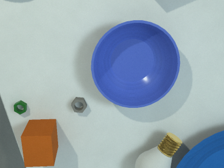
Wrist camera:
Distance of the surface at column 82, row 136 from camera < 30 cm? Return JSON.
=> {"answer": false}
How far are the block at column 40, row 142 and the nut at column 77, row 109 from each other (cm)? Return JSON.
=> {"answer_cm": 7.0}
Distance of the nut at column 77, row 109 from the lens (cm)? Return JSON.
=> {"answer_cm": 40.0}
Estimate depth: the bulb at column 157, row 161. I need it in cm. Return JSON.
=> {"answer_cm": 39.3}
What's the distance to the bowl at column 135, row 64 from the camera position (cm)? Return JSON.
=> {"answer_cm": 39.0}
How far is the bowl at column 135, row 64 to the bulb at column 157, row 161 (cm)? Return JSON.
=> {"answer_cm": 13.8}
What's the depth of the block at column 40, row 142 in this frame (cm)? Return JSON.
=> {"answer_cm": 36.1}
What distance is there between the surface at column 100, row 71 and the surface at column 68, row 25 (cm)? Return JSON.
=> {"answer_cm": 7.1}
